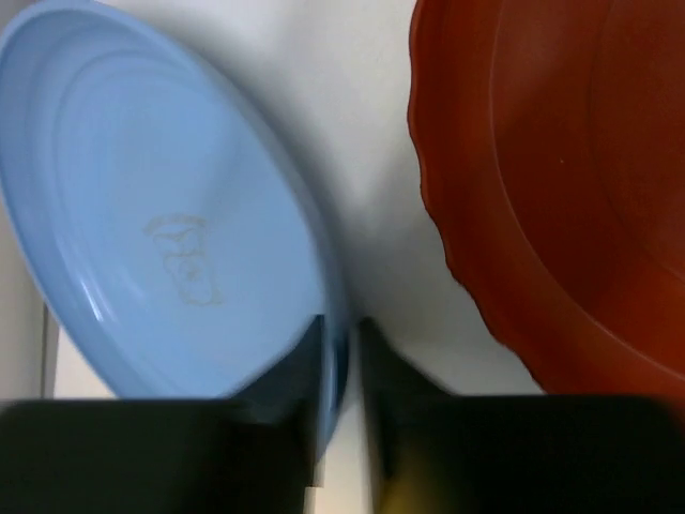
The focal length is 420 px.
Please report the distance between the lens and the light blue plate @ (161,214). 17.2 cm
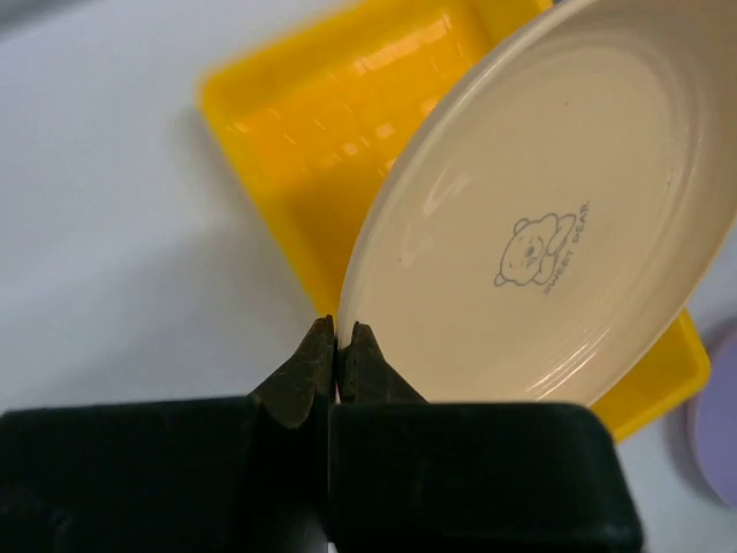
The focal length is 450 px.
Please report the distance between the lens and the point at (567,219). 17.1 cm
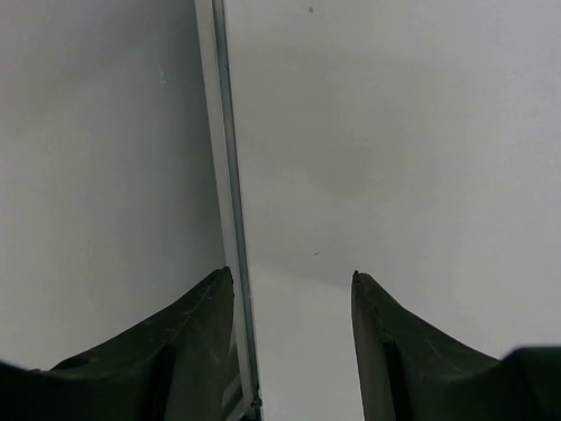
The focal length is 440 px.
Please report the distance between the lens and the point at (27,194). 22.4 cm
